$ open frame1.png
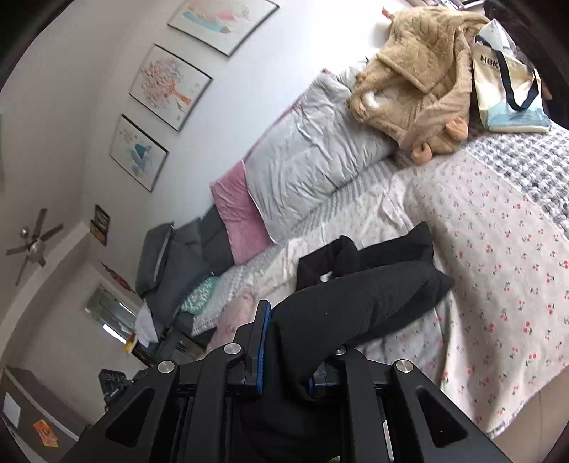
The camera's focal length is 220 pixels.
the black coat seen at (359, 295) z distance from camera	0.10 metres.
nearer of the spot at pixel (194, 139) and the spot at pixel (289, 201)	The spot at pixel (289, 201).
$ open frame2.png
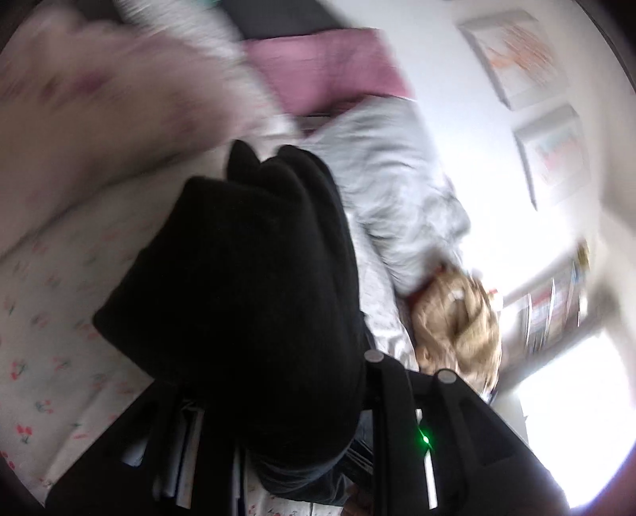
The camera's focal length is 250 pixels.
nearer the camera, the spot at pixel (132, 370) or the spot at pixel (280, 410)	The spot at pixel (280, 410).
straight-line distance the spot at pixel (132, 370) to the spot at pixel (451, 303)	1.11 metres.
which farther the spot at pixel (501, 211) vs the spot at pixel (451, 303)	The spot at pixel (501, 211).
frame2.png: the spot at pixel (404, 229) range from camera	0.85 metres.
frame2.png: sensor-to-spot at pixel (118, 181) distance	0.19 metres.
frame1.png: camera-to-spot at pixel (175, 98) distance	1.17 metres.
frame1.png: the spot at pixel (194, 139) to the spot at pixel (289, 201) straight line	0.93 metres.
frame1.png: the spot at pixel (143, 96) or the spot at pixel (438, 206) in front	The spot at pixel (438, 206).
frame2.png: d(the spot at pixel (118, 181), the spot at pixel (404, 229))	0.86 metres.
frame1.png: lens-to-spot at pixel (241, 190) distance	1.30 metres.
